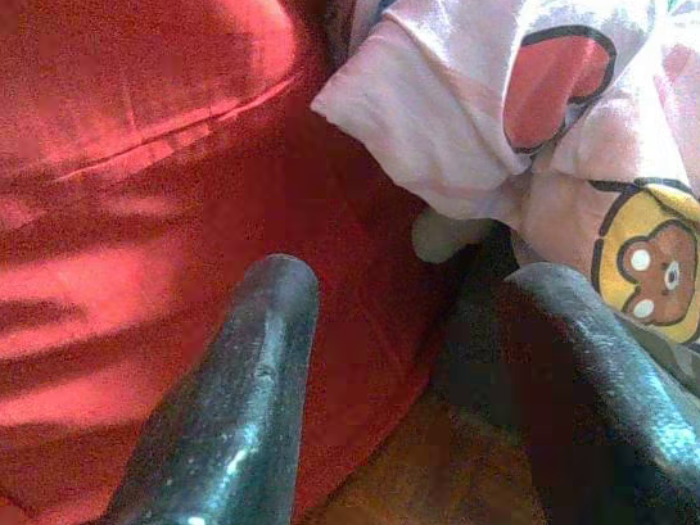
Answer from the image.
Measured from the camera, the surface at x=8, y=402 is 19.5 centimetres away.
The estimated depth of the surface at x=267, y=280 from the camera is 8.9 centimetres.
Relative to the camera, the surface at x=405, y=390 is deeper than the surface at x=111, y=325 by 29.7 centimetres.
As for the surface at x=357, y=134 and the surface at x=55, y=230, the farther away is the surface at x=357, y=134.
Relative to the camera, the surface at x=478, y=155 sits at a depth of 23.9 centimetres.
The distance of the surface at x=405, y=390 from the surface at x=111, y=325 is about 34.9 centimetres.
